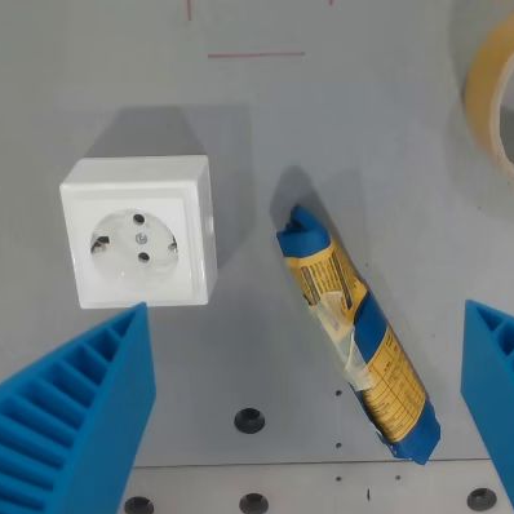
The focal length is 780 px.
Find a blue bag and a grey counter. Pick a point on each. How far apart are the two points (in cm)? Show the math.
Blue bag: at (357, 336), depth ≈ 39.6 cm
Grey counter: at (4, 116), depth ≈ 37.5 cm
Offset across the image ≈ 20.0 cm
Depth offset = 39.6 − 37.5 = 2.1 cm
Distance = √(offset across the image² + depth offset²) = √(20.0² + 2.1²) = 20.1 cm
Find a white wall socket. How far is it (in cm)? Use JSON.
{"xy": [140, 233], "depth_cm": 37.0}
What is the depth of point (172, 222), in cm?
35.2
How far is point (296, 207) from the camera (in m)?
0.39
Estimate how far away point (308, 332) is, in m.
0.43
